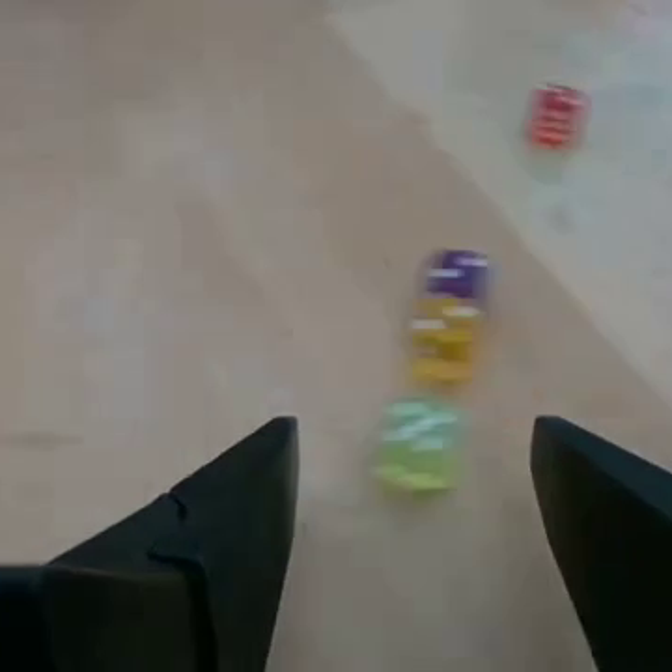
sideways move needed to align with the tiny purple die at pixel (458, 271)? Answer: 14 millimeters to the right
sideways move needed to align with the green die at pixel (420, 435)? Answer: 3 millimeters to the right
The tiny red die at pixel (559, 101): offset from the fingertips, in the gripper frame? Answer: 57 millimeters to the right, 59 millimeters up and 119 millimeters forward
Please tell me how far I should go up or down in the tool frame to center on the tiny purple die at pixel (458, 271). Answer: 19 millimeters up
